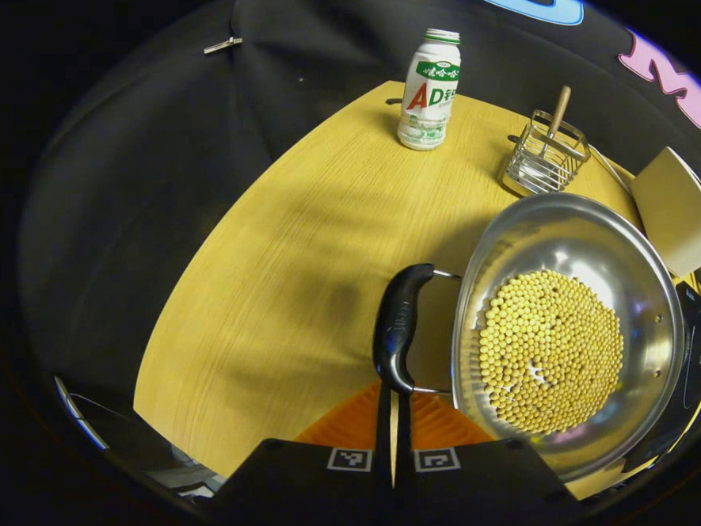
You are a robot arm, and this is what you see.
camera range to the desk at <268, 278>: 20.6 centimeters
camera range to the steel pot at <569, 334>: 15.8 centimeters
camera range to the spot at <324, 407>: 15.3 centimeters
camera range to the spot at <591, 173>: 28.0 centimeters
camera range to the white bottle at <432, 89>: 19.8 centimeters
camera range to the spot at <305, 83>: 53.7 centimeters
range the desk at <268, 278> to the white bottle at <432, 89>: 26.6 centimeters
